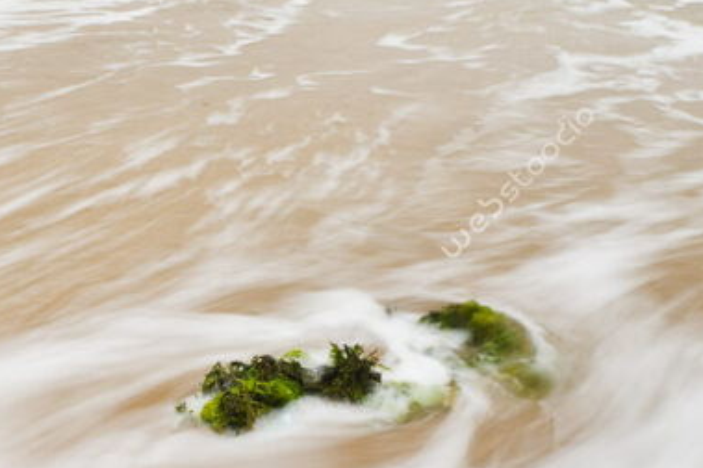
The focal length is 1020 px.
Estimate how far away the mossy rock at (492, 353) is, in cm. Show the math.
Endpoints: (421, 317), (550, 384)
Physical size: about 36.2 cm
Size in pixels = sqrt((550 - 421)^2 + (384 - 317)^2) = 145 px
Distance from the camera = focal length * physical size / size in pixels = 1020 * 36.2 / 145 = 254.6 cm
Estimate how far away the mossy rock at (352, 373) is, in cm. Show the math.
Endpoints: (316, 379), (382, 379)
Physical size: about 15.4 cm
Size in pixels = 382 - 316 = 66 px
Distance from the camera = focal length * physical size / size in pixels = 1020 * 15.4 / 66 = 238.0 cm
